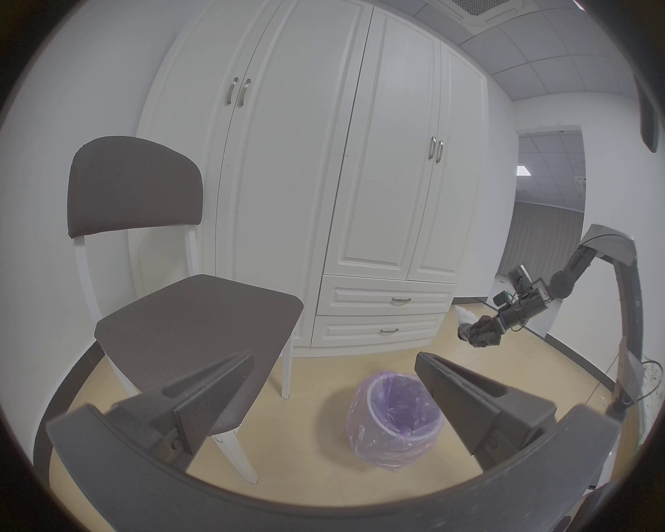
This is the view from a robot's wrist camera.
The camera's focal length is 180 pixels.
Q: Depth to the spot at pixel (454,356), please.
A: 93.9 centimetres.
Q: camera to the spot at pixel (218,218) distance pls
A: 53.2 centimetres from the camera.
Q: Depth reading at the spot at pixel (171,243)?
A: The camera is 49.8 centimetres from the spot at pixel (171,243).
